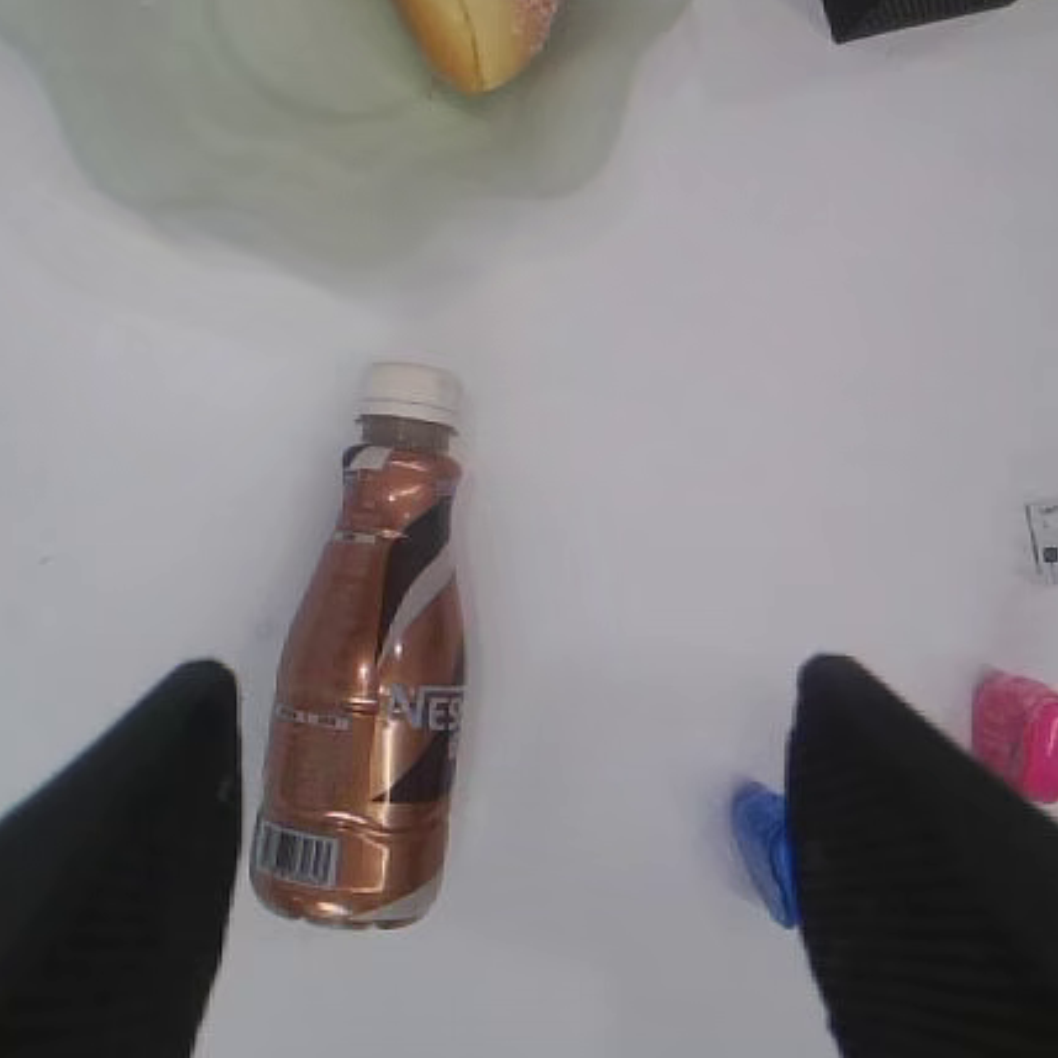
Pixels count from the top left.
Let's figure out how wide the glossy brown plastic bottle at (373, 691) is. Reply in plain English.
It's about 0.053 m across.
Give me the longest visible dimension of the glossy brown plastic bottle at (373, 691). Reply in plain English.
Looks like 0.162 m.
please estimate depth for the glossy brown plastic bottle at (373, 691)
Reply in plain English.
Looks like 0.348 m.
